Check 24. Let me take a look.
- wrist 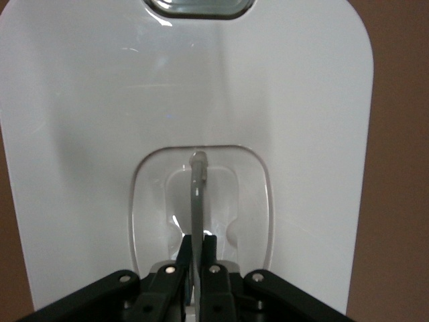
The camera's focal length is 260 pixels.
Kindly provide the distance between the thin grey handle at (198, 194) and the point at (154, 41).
Approx. 4.6 inches.
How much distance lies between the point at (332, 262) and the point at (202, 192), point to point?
Approx. 6.0 inches.
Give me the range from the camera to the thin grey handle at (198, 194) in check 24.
Approx. 6.9 inches.
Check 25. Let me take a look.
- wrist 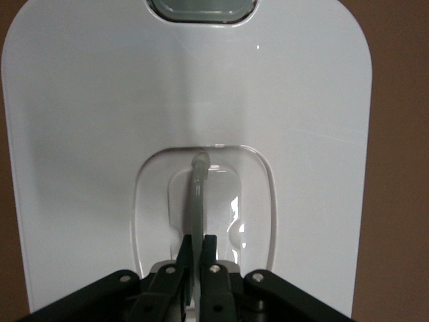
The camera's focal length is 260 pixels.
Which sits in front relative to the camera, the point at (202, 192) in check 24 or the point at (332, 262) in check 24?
The point at (202, 192) in check 24.
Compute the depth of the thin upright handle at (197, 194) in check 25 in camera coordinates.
Approx. 7.4 inches.
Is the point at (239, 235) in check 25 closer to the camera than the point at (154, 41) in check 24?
No.
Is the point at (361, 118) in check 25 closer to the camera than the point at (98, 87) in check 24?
No.
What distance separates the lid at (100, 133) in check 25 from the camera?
Approx. 8.1 inches.
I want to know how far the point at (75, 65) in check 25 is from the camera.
Approx. 7.5 inches.
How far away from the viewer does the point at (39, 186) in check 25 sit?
Approx. 7.9 inches.
